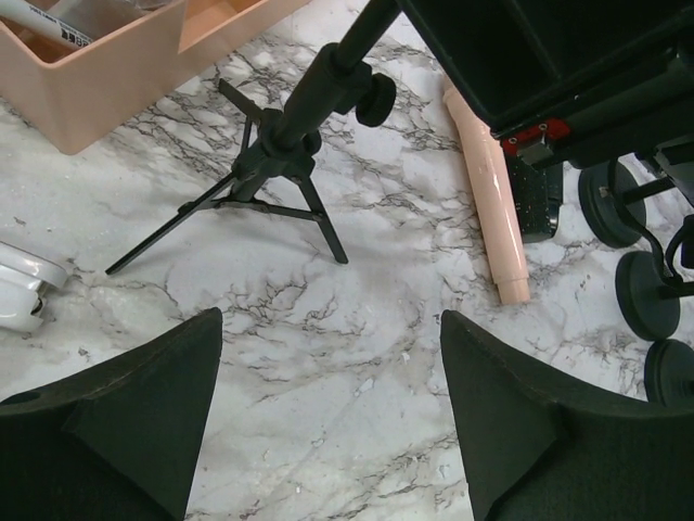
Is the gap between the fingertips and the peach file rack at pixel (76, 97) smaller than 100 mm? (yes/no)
no
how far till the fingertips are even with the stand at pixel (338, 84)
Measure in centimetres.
about 7.9 cm
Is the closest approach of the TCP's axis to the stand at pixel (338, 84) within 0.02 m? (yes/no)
no
